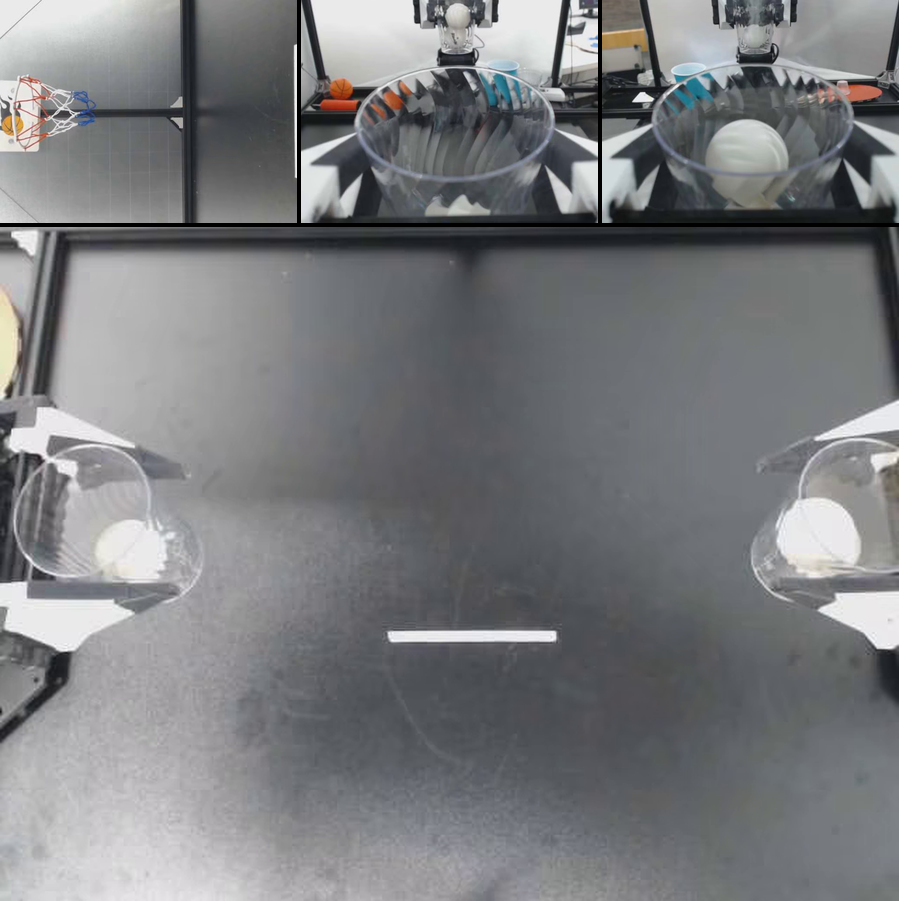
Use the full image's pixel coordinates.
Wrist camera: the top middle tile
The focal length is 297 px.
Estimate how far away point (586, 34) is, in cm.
143.7
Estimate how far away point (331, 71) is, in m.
0.959
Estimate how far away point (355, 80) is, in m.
1.010
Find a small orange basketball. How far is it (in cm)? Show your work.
Pixel: (341, 89)
Edges: (330, 89), (352, 89)
Size in pixels = 352 − 330 = 22 px
True size ≈ 6.4 cm
Distance from the camera = focal length × true size ÷ size in pixels = 297 × 6.4 ÷ 22 = 86.4 cm
